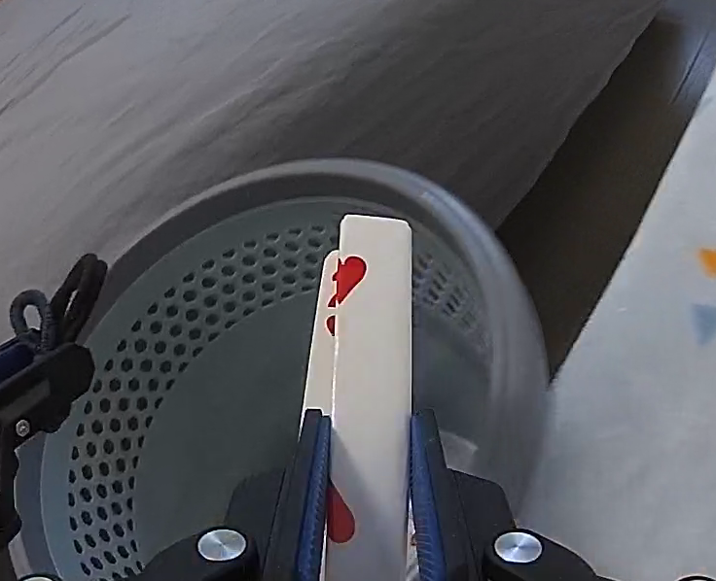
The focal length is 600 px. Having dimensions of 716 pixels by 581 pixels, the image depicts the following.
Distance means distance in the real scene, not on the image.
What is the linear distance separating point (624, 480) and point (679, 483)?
19 mm

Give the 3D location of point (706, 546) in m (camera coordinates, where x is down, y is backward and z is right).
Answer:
(0.081, -0.153, 0.110)

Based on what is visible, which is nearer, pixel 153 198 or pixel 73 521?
pixel 73 521

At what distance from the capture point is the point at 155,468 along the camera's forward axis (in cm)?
35.6

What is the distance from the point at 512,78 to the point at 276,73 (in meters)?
0.238

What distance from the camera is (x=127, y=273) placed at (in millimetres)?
329

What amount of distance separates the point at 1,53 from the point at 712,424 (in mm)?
1109

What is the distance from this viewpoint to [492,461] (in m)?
0.178

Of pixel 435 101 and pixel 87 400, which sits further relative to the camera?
pixel 435 101

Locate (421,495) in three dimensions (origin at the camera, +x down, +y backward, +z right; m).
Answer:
(0.034, -0.095, 0.011)

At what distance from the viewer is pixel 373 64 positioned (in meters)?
0.420

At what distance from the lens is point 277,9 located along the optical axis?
17.33 inches

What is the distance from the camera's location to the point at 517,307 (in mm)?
210

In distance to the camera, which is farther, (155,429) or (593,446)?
(155,429)

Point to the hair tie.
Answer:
(57,299)

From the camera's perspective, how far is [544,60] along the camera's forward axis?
0.545 meters

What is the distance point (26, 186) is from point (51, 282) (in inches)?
4.89

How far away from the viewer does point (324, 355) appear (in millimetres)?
130
